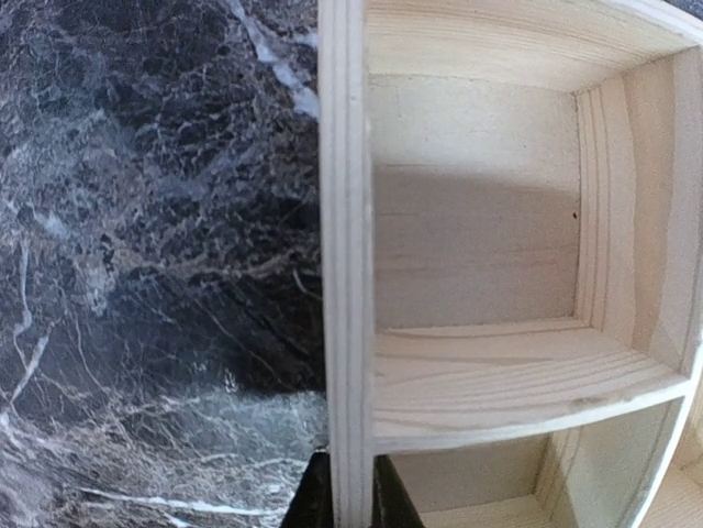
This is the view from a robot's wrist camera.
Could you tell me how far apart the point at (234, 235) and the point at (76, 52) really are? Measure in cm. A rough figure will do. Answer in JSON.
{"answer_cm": 8}

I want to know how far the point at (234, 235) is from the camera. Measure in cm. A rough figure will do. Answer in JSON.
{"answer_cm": 10}

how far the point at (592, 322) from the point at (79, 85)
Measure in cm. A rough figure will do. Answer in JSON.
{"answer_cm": 19}

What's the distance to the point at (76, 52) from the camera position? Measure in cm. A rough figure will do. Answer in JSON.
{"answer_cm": 8}

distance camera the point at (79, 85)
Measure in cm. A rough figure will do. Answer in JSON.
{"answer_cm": 9}

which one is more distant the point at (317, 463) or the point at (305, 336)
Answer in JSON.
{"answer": "point at (305, 336)"}

